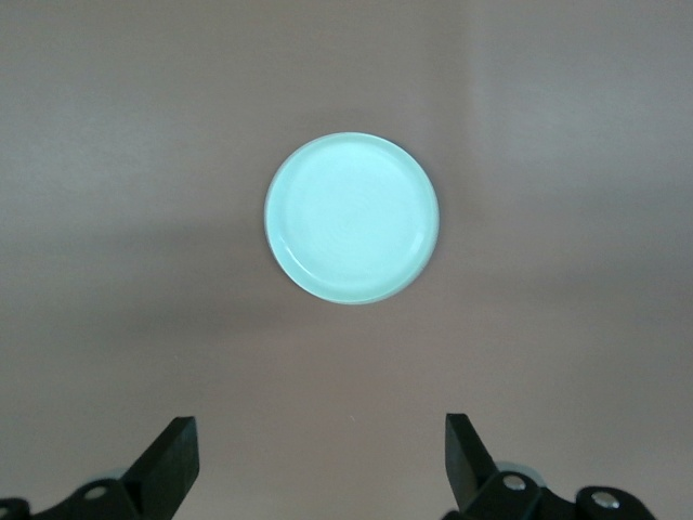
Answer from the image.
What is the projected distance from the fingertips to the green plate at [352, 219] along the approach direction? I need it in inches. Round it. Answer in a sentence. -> Projected onto the approach axis, the distance from the fingertips to the green plate at [352, 219] comes to 12 inches.
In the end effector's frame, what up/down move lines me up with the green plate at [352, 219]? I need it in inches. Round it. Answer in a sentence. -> The TCP, moving up or down in the gripper's frame to center on the green plate at [352, 219], needs to go 3 inches up.
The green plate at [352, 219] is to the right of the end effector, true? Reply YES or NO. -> YES
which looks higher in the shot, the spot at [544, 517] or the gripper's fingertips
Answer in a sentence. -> In the shot, the gripper's fingertips appear higher than the spot at [544, 517].
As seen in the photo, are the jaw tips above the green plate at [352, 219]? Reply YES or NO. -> NO.
